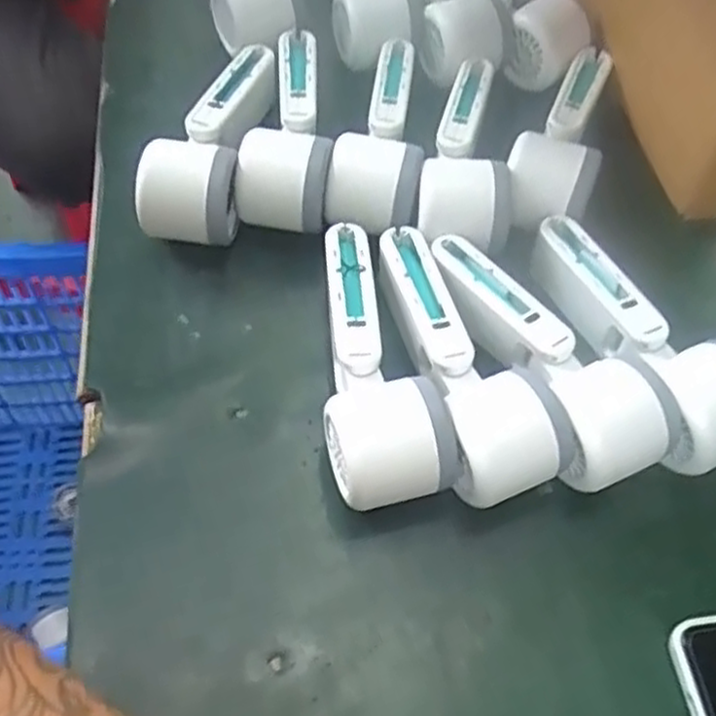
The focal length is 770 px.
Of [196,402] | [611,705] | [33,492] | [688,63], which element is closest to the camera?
[611,705]

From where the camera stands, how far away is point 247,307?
17.94 inches

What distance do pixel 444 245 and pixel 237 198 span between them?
125 millimetres

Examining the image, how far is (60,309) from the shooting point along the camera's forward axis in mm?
985

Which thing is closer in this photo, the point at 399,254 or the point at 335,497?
the point at 335,497

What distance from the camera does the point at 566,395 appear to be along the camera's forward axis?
0.39 meters

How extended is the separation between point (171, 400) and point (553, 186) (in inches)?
10.11

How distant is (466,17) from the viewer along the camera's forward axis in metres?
0.55

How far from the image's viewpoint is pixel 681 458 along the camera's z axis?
393 mm

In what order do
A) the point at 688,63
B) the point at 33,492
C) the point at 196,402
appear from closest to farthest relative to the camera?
1. the point at 196,402
2. the point at 688,63
3. the point at 33,492

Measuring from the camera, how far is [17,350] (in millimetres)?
1051

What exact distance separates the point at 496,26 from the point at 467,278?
0.776ft

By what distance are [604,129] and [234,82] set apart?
27.4 cm

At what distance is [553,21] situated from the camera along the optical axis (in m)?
0.56

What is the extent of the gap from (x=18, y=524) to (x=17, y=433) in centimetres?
16.3

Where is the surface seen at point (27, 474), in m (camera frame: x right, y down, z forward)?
(-0.500, 0.176, 1.159)

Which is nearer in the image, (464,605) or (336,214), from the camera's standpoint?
(464,605)

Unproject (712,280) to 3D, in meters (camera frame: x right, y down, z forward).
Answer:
(0.216, -0.047, 0.465)

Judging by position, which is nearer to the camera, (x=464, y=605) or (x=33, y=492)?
(x=464, y=605)

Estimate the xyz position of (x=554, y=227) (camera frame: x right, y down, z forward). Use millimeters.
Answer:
(119, -79, 464)

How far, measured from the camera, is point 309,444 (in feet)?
1.34

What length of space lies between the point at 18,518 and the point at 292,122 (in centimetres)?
86.2

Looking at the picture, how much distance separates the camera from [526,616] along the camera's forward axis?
377 millimetres
